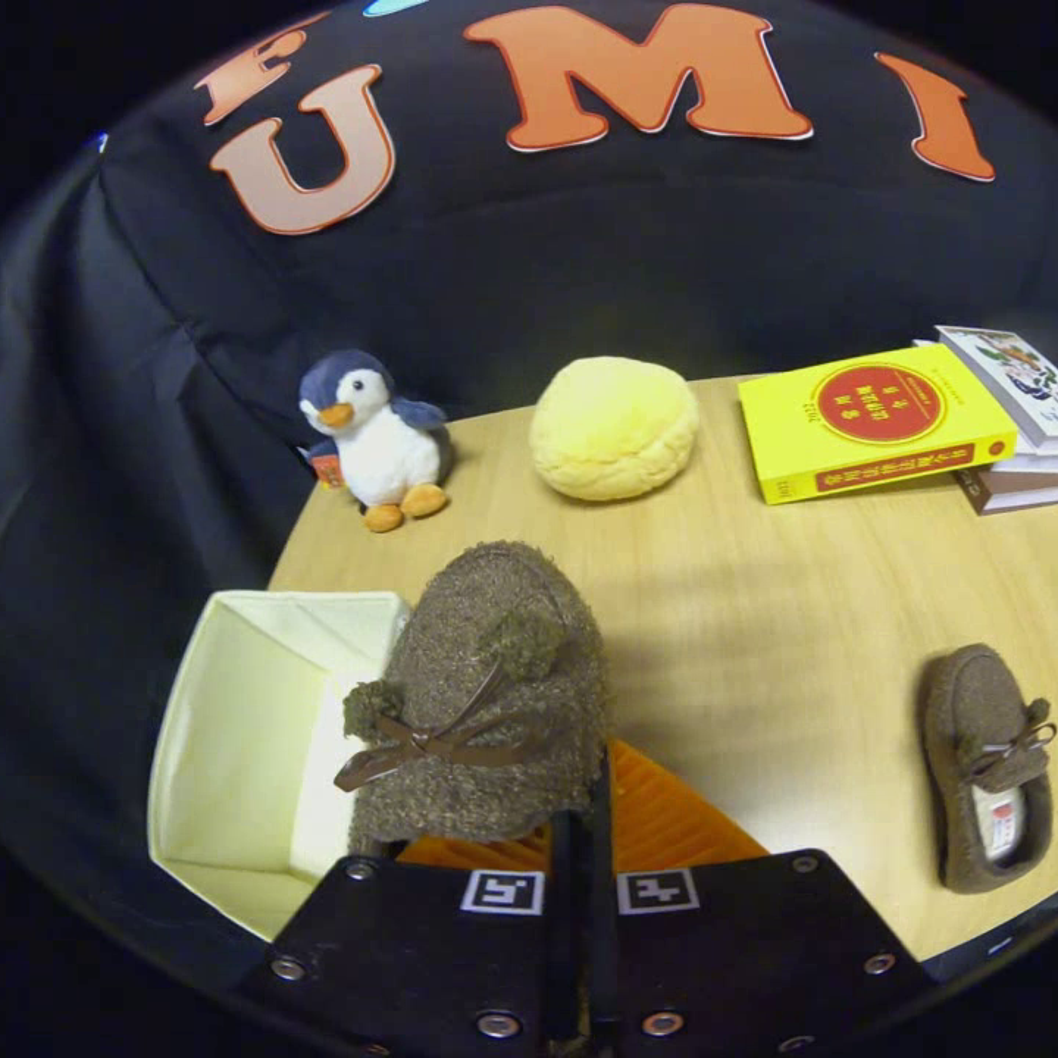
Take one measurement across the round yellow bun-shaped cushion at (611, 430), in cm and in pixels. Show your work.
Real size ≈ 15.7 cm
Edge pixels: (531, 422), (696, 439)
Size in the image = √((696 − 531)² + (439 − 422)²) = 166 px
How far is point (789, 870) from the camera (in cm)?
6.1
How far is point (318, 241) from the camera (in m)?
0.483
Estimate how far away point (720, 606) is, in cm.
38.9
